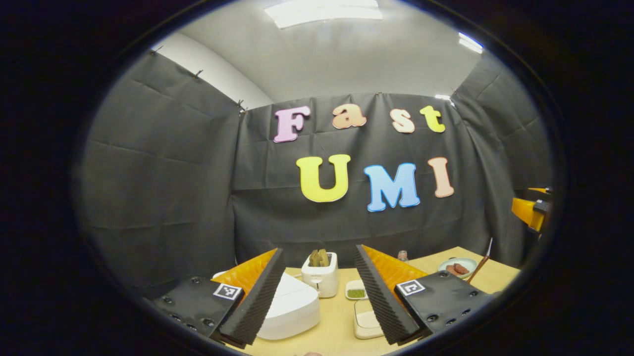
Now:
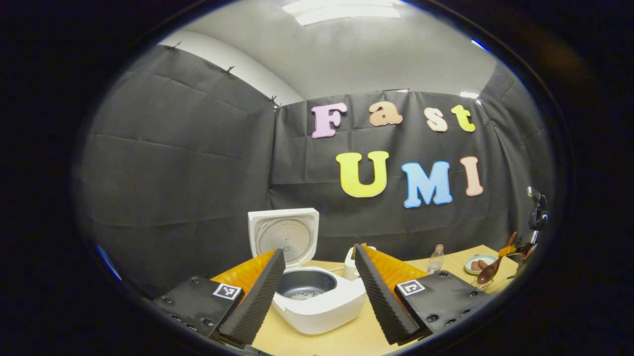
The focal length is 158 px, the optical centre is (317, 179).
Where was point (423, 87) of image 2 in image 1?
[392, 89]
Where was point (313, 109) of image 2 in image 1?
[277, 112]
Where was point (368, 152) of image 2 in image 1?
[329, 156]
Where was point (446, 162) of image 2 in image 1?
[412, 164]
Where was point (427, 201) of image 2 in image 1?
[392, 205]
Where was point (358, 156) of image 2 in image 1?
[319, 160]
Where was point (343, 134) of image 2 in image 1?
[305, 138]
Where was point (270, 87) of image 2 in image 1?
[238, 91]
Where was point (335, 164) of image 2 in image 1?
[295, 169]
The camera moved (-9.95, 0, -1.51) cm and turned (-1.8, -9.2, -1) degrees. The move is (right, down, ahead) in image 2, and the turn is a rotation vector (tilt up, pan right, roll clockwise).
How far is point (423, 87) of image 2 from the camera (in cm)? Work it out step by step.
In image 1: (392, 89)
Lens distortion: too large to triangulate
Depth ≈ 189.3 cm
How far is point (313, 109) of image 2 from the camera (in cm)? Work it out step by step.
In image 1: (277, 112)
Lens distortion: too large to triangulate
Depth ≈ 126.8 cm
